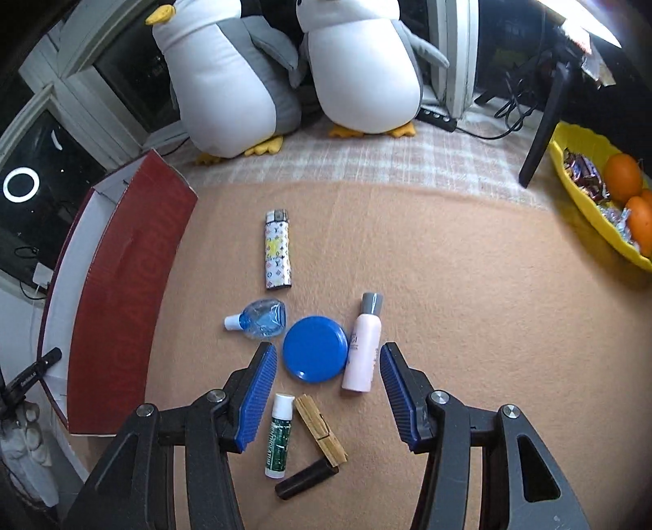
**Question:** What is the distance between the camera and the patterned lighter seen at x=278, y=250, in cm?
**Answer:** It's about 22.0 cm away.

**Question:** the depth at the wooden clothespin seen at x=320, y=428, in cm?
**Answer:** Roughly 15.8 cm.

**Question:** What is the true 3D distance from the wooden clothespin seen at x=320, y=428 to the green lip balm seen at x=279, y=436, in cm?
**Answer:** I'd say 3.2 cm.

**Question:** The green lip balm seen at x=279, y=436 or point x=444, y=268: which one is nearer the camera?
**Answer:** The green lip balm seen at x=279, y=436 is closer.

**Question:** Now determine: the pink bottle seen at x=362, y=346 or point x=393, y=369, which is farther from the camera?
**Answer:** the pink bottle seen at x=362, y=346

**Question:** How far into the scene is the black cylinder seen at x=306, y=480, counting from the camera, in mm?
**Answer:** Estimated at 142 mm.

